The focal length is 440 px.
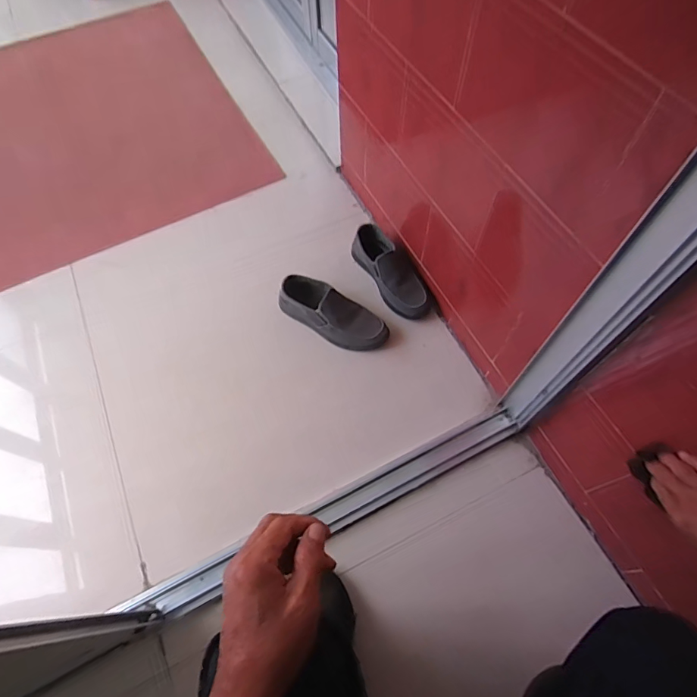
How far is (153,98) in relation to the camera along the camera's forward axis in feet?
4.997

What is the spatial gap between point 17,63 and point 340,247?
134.7 centimetres

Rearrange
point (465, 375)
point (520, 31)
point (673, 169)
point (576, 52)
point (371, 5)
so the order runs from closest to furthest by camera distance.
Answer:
point (673, 169) < point (576, 52) < point (520, 31) < point (371, 5) < point (465, 375)

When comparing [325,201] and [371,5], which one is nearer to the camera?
[371,5]

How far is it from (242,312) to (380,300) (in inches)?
14.14

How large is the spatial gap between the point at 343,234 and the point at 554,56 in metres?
0.730

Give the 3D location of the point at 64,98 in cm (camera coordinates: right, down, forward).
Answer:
(-97.1, -85.5, 150.9)

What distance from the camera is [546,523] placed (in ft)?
2.942

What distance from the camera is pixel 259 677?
300mm

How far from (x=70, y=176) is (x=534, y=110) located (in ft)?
4.421

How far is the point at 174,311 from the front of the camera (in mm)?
1137

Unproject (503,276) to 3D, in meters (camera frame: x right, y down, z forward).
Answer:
(0.280, -0.131, 0.799)

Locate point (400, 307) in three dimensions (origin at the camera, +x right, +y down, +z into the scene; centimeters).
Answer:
(12.4, -9.9, 105.5)

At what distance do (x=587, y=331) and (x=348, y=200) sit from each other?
80.7 cm

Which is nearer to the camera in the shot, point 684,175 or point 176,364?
point 684,175

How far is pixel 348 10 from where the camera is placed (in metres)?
0.880

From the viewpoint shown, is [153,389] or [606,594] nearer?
[606,594]

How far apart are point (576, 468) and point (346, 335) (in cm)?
53.1

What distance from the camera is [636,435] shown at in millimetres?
652

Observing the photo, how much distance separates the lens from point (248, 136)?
1396 millimetres

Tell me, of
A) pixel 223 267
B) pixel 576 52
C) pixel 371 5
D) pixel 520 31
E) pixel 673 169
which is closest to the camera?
pixel 673 169

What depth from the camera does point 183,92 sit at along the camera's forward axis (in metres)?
1.522

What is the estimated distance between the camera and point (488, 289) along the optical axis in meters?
0.859
